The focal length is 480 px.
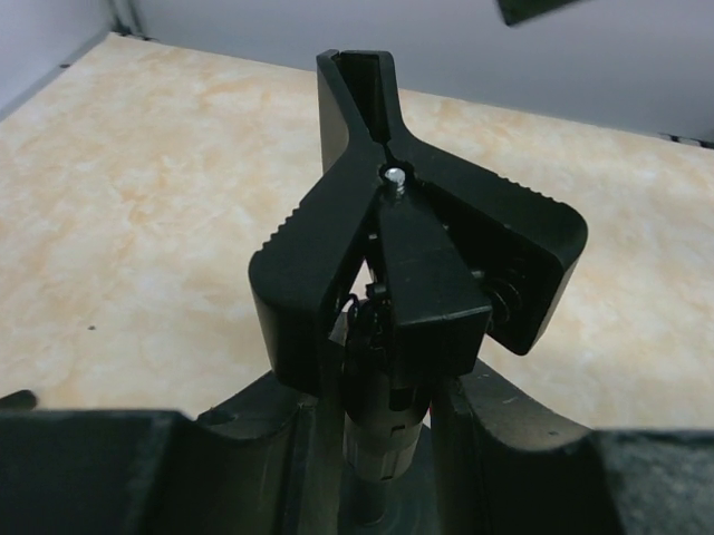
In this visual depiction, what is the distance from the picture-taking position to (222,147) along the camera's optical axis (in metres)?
0.435

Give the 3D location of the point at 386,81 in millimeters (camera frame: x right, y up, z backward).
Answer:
(6, 37, -96)

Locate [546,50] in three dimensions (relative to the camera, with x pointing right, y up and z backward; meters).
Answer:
(0.201, 0.231, -0.498)

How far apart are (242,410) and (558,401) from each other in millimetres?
264

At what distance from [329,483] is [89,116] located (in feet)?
1.559

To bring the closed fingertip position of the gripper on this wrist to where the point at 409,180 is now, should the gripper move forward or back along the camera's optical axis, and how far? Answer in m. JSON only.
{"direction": "back", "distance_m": 0.065}

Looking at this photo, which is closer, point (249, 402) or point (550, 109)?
point (249, 402)

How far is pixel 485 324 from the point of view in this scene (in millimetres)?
71

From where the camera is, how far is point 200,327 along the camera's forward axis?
32.2 centimetres

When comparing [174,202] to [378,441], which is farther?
[174,202]

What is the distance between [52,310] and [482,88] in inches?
18.55

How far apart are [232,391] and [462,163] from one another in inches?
9.83

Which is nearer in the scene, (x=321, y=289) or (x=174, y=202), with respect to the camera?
(x=321, y=289)

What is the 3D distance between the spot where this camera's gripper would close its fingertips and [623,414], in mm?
219

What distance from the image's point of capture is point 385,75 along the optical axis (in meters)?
0.097

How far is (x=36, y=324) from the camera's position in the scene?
1.056ft

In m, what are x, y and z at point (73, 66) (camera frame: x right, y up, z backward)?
(-0.292, 0.208, -0.511)

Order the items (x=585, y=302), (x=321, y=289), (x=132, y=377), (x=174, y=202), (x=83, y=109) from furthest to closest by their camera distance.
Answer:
(x=83, y=109)
(x=174, y=202)
(x=585, y=302)
(x=132, y=377)
(x=321, y=289)

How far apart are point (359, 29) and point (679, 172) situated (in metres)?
0.362

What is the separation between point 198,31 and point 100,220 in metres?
0.332

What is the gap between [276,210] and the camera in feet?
1.276

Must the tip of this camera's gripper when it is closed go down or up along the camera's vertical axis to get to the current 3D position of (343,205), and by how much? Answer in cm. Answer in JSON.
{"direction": "up", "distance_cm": 2.9}

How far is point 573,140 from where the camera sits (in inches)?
17.81

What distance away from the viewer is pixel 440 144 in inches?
17.51

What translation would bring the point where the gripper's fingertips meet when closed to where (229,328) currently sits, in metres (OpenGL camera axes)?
(-0.092, -0.021, -0.173)

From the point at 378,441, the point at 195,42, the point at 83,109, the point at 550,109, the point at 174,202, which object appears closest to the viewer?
the point at 378,441

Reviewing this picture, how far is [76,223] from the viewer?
37.7cm
